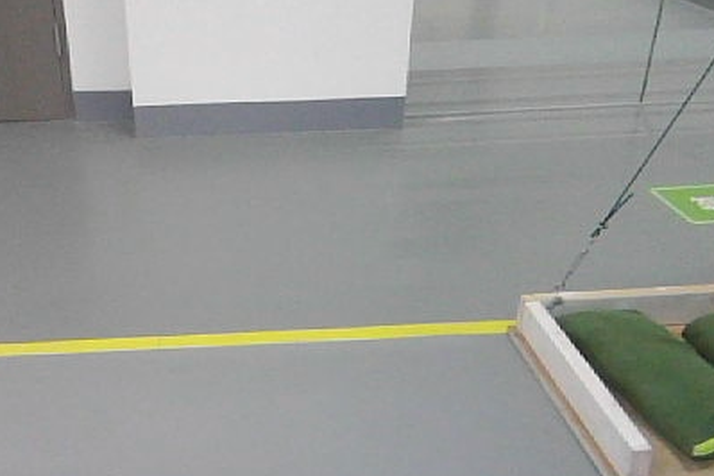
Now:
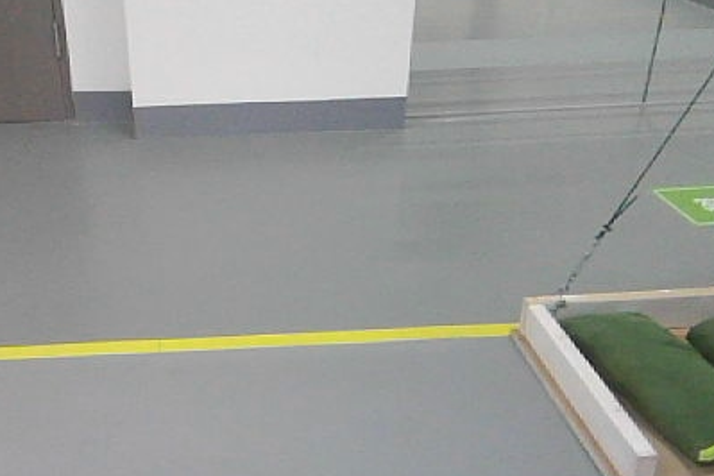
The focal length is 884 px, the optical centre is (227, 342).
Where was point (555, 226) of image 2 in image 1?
[552, 224]
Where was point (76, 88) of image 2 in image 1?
[76, 87]
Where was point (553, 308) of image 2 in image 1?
[550, 305]
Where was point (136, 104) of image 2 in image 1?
[137, 103]
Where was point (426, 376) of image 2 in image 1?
[424, 373]
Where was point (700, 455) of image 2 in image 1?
[695, 450]
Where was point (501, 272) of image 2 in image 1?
[499, 270]
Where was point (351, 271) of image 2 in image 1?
[350, 269]
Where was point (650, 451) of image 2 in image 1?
[645, 446]
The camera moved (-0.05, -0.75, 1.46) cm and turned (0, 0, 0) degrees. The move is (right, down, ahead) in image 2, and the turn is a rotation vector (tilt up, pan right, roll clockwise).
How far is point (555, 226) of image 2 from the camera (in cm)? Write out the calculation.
In image 1: (552, 224)
Lens distortion: small
With the camera's turn undone = (552, 224) rotated by (0, 0, 0) degrees = (552, 224)
Shift in x = 552 − 555 = -3 px, too small to triangulate
Estimated depth ≈ 234.0 cm
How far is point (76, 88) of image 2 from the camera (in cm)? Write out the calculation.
In image 1: (76, 87)
Lens distortion: small
With the camera's turn undone = (76, 87) rotated by (0, 0, 0) degrees = (76, 87)
Shift in y = 87 − 88 = -1 px, too small to triangulate
Estimated depth ≈ 323.5 cm
